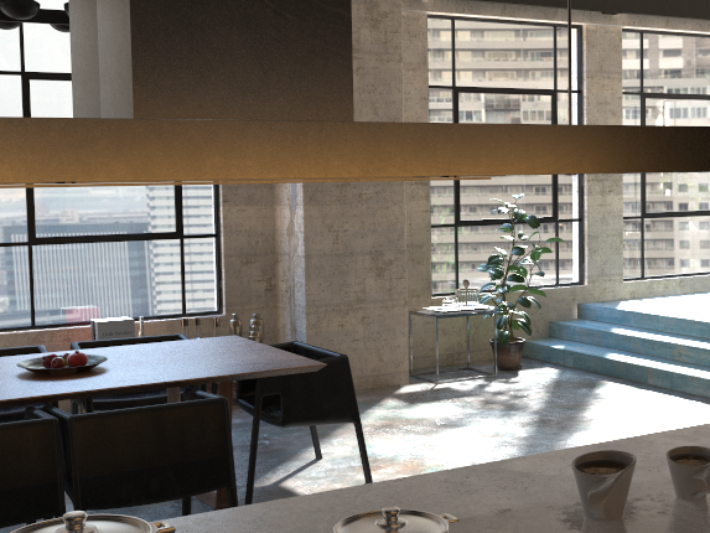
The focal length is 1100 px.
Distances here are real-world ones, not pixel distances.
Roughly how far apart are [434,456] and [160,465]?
233cm

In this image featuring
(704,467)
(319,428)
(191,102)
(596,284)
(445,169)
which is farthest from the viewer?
(596,284)

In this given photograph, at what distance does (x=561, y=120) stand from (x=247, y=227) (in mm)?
3400

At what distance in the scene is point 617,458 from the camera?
2.42 m

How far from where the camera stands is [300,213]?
28.4ft

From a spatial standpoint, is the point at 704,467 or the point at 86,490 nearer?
the point at 704,467

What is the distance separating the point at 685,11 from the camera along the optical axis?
10.7m

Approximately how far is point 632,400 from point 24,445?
195 inches

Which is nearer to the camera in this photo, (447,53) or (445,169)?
(445,169)

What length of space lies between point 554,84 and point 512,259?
1735 mm

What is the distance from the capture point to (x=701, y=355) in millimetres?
8653

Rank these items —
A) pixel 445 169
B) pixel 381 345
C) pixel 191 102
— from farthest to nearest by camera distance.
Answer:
pixel 381 345 → pixel 445 169 → pixel 191 102

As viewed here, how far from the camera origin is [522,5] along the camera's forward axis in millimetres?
10037

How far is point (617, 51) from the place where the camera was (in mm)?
10651

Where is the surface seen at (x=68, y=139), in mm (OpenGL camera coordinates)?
(-406, 181, -1595)

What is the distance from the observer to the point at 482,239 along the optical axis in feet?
33.3

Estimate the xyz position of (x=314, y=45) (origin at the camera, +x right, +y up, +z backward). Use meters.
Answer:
(-0.07, 0.37, -1.84)

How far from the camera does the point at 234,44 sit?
5.82 feet

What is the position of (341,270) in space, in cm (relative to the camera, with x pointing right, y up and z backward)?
(-10, -3, -879)

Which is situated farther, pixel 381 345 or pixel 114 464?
pixel 381 345

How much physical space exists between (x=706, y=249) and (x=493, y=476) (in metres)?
9.38

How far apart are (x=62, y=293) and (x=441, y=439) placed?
10.5 ft

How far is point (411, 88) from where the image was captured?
9.63 meters
